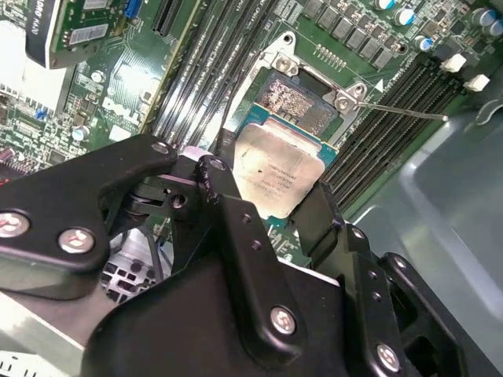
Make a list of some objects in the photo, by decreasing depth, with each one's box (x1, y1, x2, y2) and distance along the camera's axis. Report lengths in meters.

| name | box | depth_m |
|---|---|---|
| blue capacitor | [72, 126, 90, 141] | 0.218 |
| black RAM slot | [324, 55, 462, 210] | 0.217 |
| green motherboard | [0, 0, 503, 217] | 0.197 |
| blue capacitor | [414, 35, 433, 52] | 0.177 |
| blue capacitor | [394, 8, 415, 26] | 0.171 |
| blue capacitor | [472, 8, 497, 27] | 0.170 |

